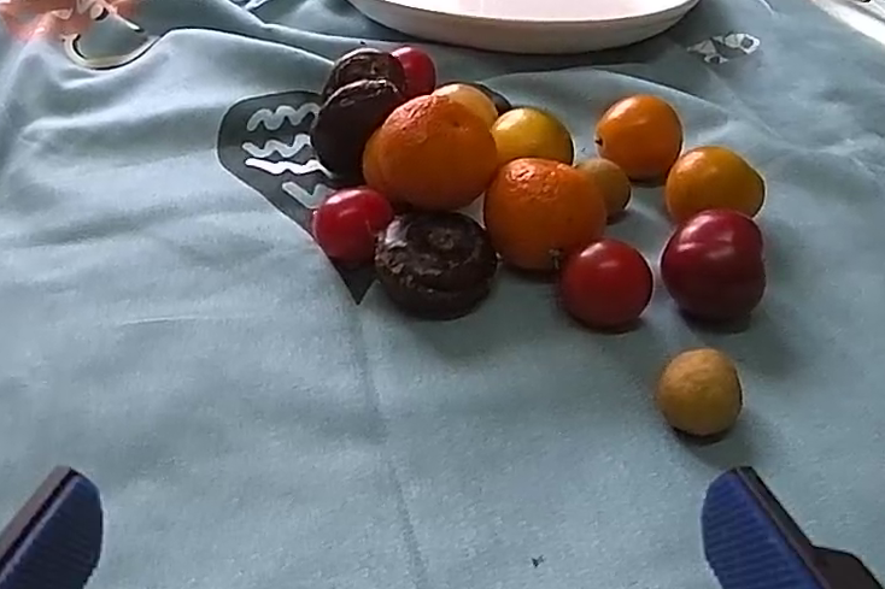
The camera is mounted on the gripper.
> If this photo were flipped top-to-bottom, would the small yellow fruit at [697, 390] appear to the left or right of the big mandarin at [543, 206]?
Right.
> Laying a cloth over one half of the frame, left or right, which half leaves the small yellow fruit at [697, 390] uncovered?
Left.
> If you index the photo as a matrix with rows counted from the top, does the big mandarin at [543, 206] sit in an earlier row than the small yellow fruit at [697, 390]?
Yes.
